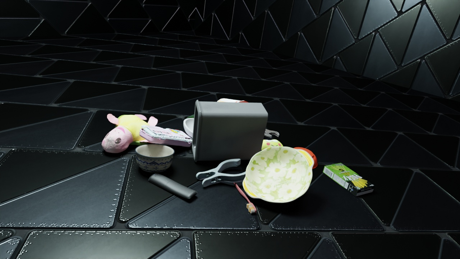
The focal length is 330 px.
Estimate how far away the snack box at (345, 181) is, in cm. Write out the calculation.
Endpoints: (327, 165), (368, 193)
Real span ≈ 16.5 cm
Span in the image = sqrt((368 - 327)^2 + (193 - 165)^2) = 50 px
Depth = focal length * real span / span in the image = 330 * 16.5 / 50 = 108.9 cm
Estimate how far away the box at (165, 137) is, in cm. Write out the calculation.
Endpoints: (139, 133), (192, 139)
Real span ≈ 17.7 cm
Span in the image = sqrt((192 - 139)^2 + (139 - 133)^2) = 53 px
Depth = focal length * real span / span in the image = 330 * 17.7 / 53 = 110.2 cm
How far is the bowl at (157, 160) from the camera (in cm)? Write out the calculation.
Endpoints: (135, 157), (173, 157)
Real span ≈ 11.2 cm
Span in the image = 173 - 135 = 38 px
Depth = focal length * real span / span in the image = 330 * 11.2 / 38 = 97.3 cm
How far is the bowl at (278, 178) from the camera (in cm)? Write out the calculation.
Endpoints: (245, 174), (312, 174)
Real span ≈ 19.7 cm
Span in the image = 312 - 245 = 67 px
Depth = focal length * real span / span in the image = 330 * 19.7 / 67 = 97.0 cm
